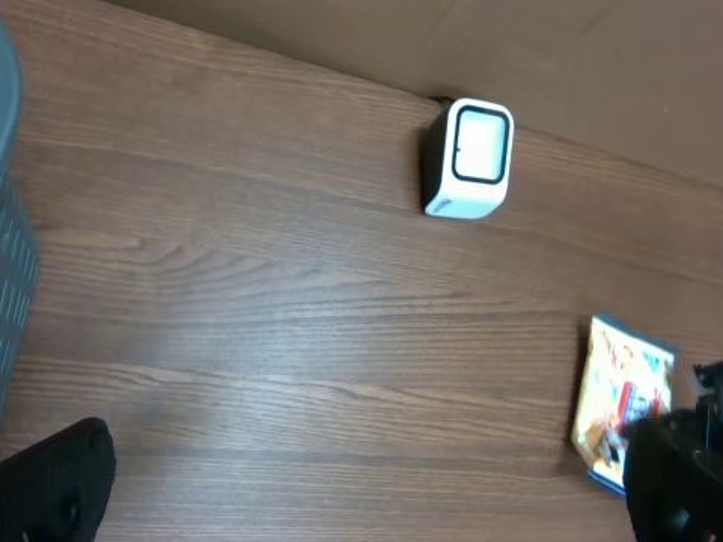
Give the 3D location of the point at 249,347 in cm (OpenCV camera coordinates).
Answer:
(-11.4, 7.8, 49.8)

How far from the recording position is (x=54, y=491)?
77 mm

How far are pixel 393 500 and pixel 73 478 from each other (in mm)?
491

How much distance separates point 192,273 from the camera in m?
0.494

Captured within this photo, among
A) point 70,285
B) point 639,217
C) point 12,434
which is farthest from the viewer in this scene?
point 639,217

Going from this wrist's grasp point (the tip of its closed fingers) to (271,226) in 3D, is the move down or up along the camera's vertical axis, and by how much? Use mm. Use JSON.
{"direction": "up", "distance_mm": 83}

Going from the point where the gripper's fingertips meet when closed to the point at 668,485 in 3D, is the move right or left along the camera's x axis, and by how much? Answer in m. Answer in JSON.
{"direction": "right", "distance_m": 0.051}

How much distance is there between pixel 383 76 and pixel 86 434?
0.601m

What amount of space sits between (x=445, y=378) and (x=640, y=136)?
1.526 ft

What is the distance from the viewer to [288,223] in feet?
1.778

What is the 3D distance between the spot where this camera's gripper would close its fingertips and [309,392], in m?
0.429

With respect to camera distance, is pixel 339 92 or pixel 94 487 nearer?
pixel 94 487

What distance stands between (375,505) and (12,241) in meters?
0.408

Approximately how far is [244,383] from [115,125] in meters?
0.294

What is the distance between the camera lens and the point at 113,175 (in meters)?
0.487

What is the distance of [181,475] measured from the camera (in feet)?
1.479

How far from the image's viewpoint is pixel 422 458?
53.9 cm

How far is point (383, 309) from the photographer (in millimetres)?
561

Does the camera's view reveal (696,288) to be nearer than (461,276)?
No

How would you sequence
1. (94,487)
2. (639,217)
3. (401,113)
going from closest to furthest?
1. (94,487)
2. (401,113)
3. (639,217)

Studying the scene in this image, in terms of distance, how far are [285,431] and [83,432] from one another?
1.412 ft

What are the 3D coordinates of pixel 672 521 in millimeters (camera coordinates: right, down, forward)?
(52, 42, 81)

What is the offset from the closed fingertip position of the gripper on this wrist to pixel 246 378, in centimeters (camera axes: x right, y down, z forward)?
(-11.5, 7.4, 39.6)

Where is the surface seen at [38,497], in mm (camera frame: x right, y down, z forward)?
(-50, 35, 74)

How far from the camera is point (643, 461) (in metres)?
0.087

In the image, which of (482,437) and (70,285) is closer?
(70,285)

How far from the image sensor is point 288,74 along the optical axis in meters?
0.580
